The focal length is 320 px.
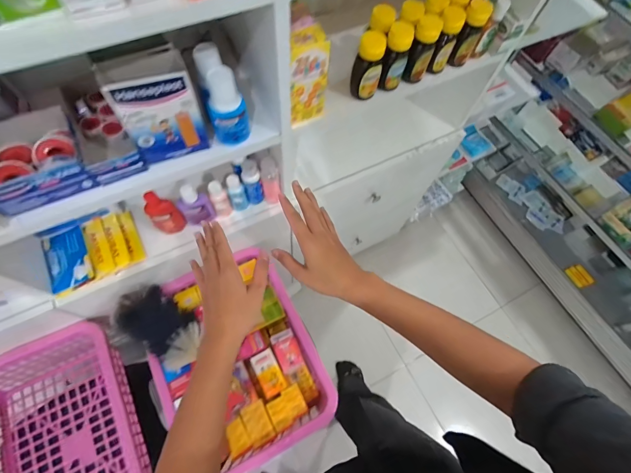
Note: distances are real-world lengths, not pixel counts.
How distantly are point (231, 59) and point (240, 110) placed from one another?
16.9cm

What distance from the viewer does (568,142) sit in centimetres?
132.3

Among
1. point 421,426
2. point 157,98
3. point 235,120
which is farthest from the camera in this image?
point 421,426

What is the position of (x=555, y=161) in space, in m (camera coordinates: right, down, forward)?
(1.078, -0.336, 1.443)

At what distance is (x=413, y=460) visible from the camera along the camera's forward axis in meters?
0.43

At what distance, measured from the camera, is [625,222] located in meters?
1.13

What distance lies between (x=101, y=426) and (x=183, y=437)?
592 mm

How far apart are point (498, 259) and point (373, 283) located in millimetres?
1291

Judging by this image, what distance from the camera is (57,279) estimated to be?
597 mm

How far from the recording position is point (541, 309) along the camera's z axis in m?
1.38

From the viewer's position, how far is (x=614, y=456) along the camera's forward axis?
0.746ft

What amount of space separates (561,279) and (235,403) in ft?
4.31

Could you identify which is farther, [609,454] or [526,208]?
[526,208]

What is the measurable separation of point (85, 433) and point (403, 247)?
118.1 cm

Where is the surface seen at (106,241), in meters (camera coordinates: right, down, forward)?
(-0.414, 0.010, 0.636)

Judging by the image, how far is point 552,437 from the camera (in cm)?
28.0

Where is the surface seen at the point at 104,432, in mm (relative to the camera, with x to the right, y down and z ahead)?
(-468, 435, 714)

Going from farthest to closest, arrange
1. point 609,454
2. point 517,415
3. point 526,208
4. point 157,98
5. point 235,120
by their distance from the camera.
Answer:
point 526,208
point 235,120
point 157,98
point 517,415
point 609,454

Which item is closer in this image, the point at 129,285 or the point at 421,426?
the point at 129,285

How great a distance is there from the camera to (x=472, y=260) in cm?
143.4

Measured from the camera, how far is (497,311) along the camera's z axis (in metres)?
1.36

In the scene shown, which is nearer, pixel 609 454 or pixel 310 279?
pixel 609 454

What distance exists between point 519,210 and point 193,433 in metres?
1.47
